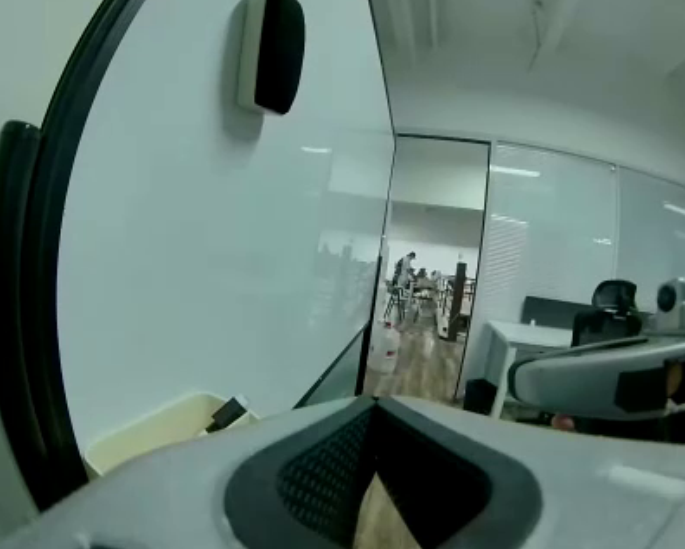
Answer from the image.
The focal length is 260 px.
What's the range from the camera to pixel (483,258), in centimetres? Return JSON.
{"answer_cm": 201.5}
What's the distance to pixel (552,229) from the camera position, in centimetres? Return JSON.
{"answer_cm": 181.8}
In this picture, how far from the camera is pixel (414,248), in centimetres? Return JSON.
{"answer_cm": 274.9}
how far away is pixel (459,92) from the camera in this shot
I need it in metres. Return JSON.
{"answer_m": 2.065}
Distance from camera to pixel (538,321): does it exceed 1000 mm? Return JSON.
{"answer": true}
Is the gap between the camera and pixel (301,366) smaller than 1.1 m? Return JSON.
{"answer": true}
